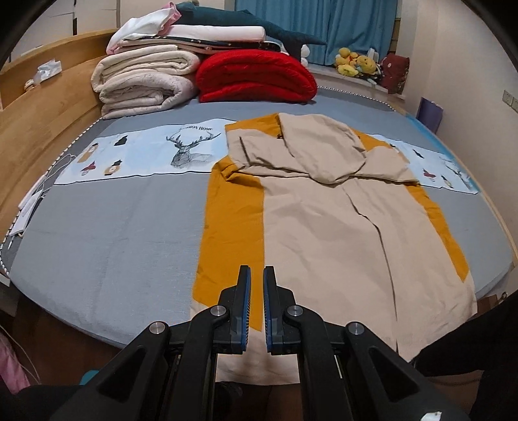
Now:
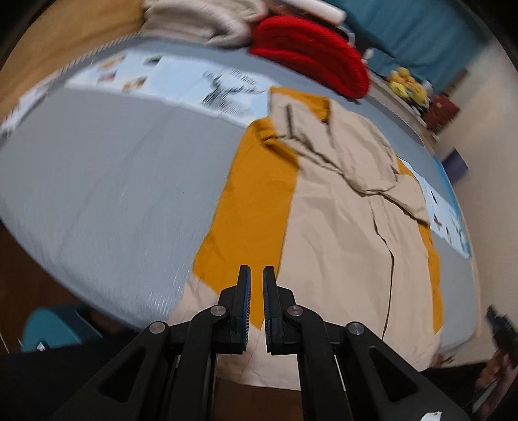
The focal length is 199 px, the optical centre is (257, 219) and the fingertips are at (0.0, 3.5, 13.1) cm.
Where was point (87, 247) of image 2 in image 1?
[111, 303]
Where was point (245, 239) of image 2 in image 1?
[227, 261]
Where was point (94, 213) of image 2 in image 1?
[110, 277]
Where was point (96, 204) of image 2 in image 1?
[110, 270]
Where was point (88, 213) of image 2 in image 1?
[106, 278]
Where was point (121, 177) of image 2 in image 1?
[123, 244]
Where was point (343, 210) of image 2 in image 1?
[313, 208]
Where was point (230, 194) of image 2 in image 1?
[208, 231]
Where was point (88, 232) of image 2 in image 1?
[110, 292]
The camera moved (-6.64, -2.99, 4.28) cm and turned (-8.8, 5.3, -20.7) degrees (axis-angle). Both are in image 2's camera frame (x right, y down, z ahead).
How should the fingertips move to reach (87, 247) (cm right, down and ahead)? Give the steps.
In image 1: (111, 303)
Lens distortion: too large to triangulate
Estimated depth ≈ 18.4 cm
Right of the camera ≈ -21.9 cm
Down from the camera ≈ 3.5 cm
Offset = (right, down, depth) - fingertips = (-21.9, 3.5, 18.4) - (0.0, 3.5, 13.1) = (-21.9, 0.0, 5.3) cm
Would the fingertips close on that exact spot? no
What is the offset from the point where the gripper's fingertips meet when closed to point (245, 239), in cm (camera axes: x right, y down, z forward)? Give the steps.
In image 1: (227, 261)
Lens distortion: small
With the camera's turn undone = (227, 261) rotated by (8.8, -5.3, 20.7) degrees = (201, 214)
Disparity in x = 201 - 245 = -44 px
Pixels from centre = 201 - 257 = -56 px
Depth = (focal length × move right - pixels from centre × move ahead) / disparity = (199 × (-6.64) - (-56) × 4.28) / (-44) = (-1321.36 - (-239.68)) / (-44) = -1081.68 / (-44) = 24.6 cm
Right of the camera = (x - centre x) × depth / focal length = (245 - 257) × 24.6 / 199 = -1.5 cm
Down from the camera = (y - centre y) × depth / focal length = (239 - 219) × 24.6 / 199 = 2.5 cm
Offset = (right, down, depth) - fingertips = (-1.5, 2.5, 24.6) - (0.0, 3.5, 13.1) = (-1.5, -1.0, 11.5) cm
Would the fingertips close on that exact spot? no
